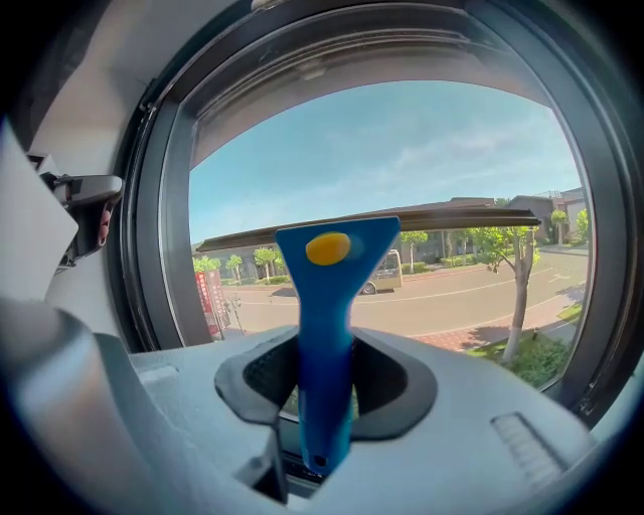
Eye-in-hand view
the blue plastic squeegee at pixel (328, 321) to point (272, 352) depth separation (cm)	2.1
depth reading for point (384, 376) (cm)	6.0
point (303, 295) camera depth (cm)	9.4
